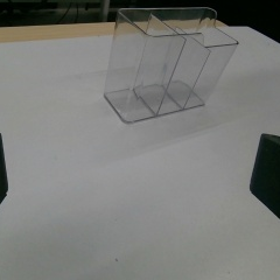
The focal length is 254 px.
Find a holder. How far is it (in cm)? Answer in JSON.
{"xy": [168, 62], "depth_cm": 24.4}
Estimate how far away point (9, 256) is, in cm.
17.1
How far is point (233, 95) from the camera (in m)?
0.36
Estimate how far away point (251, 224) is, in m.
0.22
